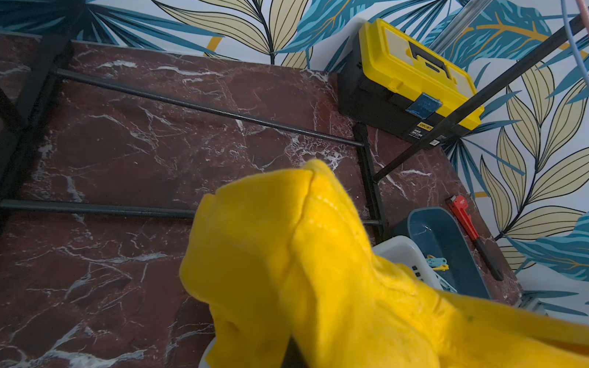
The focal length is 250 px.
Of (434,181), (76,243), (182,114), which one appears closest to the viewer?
(76,243)

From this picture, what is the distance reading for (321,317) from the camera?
0.081 m

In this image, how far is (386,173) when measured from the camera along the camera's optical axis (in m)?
0.511

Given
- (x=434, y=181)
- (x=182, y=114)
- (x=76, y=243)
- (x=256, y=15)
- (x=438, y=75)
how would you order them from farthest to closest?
(x=434, y=181) → (x=438, y=75) → (x=256, y=15) → (x=182, y=114) → (x=76, y=243)

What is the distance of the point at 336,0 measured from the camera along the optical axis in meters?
0.534

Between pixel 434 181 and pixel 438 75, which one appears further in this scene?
pixel 434 181

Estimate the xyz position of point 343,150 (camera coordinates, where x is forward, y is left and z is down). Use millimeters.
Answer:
(581, -121, -75)

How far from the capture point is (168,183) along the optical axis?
39.9cm

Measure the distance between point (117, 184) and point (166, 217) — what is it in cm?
8.1

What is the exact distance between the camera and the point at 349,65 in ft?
1.971

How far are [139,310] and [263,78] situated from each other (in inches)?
18.30

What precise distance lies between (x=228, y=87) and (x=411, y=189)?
49.9cm

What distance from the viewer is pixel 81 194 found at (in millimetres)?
352

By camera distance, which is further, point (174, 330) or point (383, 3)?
point (383, 3)

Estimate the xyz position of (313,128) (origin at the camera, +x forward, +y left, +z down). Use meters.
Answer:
(0.571, -0.047, -0.123)

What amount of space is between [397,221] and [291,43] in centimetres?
47.4

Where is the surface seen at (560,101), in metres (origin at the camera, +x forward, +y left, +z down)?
(0.533, -0.642, -0.187)

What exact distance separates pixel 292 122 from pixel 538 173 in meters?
0.651

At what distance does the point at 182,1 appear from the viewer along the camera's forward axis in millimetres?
450

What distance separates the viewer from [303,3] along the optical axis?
1.705ft

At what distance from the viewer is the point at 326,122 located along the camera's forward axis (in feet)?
1.955

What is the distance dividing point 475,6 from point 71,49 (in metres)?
0.938

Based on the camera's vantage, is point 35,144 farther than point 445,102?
No
